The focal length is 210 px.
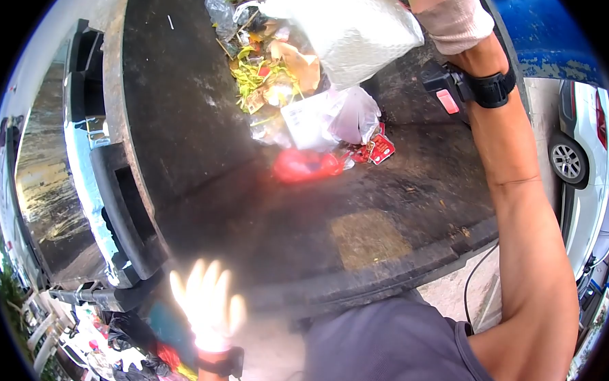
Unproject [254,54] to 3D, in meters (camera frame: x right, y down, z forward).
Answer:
(-0.222, -0.602, 0.765)

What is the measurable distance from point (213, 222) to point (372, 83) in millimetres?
881

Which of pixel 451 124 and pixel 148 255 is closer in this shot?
pixel 148 255

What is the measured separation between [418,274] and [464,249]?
110 mm

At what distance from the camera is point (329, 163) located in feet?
3.20

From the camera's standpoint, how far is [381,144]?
2.993 feet

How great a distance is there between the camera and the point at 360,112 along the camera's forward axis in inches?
26.95

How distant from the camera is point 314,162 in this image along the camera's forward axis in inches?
37.02

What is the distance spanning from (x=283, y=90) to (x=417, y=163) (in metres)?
0.62

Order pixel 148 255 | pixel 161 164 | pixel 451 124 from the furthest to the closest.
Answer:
pixel 451 124 > pixel 161 164 > pixel 148 255

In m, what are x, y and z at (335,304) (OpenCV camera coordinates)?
(0.049, 0.179, 0.294)

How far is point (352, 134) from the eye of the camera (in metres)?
0.82

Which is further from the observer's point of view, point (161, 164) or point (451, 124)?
point (451, 124)

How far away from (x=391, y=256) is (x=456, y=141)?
15.37 inches

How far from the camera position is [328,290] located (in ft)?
1.01

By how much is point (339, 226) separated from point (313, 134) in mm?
465

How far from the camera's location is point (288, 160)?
896 millimetres

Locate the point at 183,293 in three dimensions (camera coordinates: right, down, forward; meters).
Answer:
(-0.193, 0.159, 0.262)

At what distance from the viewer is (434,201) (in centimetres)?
46.3

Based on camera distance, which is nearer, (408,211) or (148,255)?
(148,255)

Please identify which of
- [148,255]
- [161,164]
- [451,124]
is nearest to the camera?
[148,255]

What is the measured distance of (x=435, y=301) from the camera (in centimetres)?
148.6

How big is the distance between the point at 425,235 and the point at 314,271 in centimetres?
22.8
